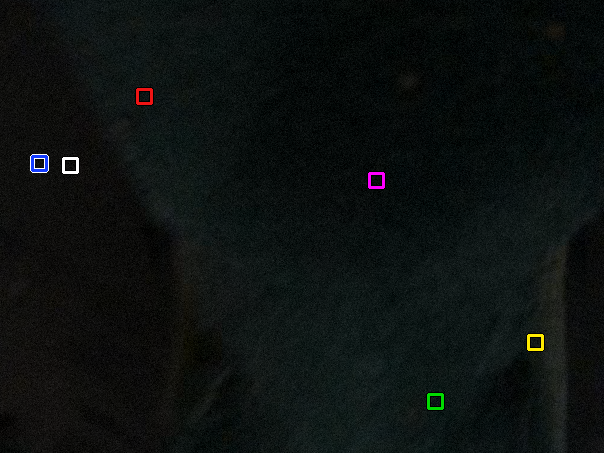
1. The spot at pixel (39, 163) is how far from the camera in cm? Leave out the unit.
11.2
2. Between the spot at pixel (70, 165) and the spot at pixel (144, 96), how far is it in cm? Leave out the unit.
4.1
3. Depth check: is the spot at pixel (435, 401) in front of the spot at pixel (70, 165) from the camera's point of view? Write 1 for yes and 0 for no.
1
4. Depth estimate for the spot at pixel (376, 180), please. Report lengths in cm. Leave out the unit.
7.3
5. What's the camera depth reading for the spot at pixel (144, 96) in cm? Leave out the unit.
7.4
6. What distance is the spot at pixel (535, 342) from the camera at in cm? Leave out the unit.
8.6
